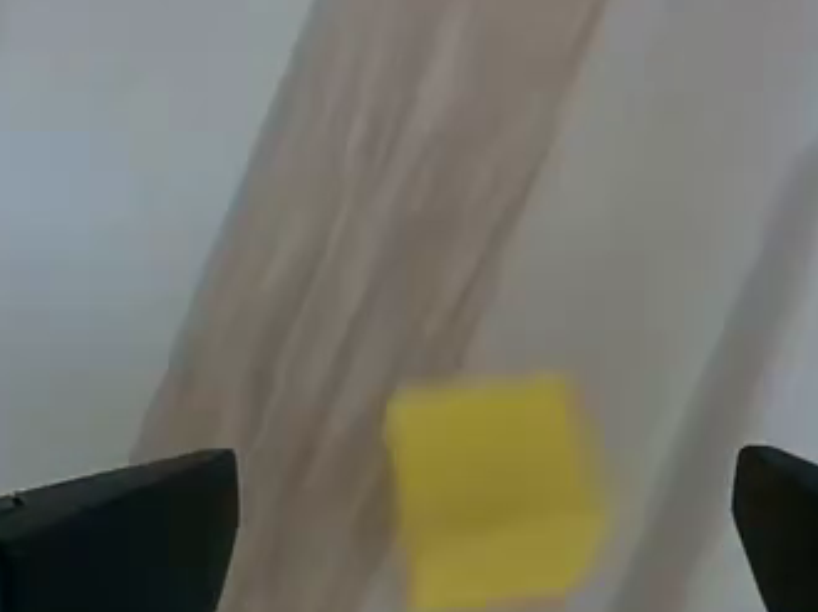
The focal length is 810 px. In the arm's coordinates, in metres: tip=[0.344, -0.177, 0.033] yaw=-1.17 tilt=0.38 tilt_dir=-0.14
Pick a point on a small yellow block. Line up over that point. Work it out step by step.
Small yellow block: pixel (496, 476)
Going straight down, the gripper lands at: (436, 451)
Gap right in the picture ≈ 0.010 m
Gap up in the picture ≈ -0.004 m
Picture right, in the arm's axes = (cos(yaw), sin(yaw)) = (cos(-1.17), sin(-1.17)) = (0.390, -0.921)
Picture up, in the arm's axes = (-sin(yaw), cos(yaw)) = (0.921, 0.390)
Move = gap right × picture right + gap up × picture up = 0.010 × (0.390, -0.921) + (-0.004) × (0.921, 0.390) = (0.000, -0.011) m
Target = tip + move = (0.344, -0.177) + (0.000, -0.011) = (0.344, -0.188) m
Distance to move = √(0.000² + (-0.011)²) = 0.011 m
Already lined up (within 0.02 m)? 0.011 < 0.02, so yes
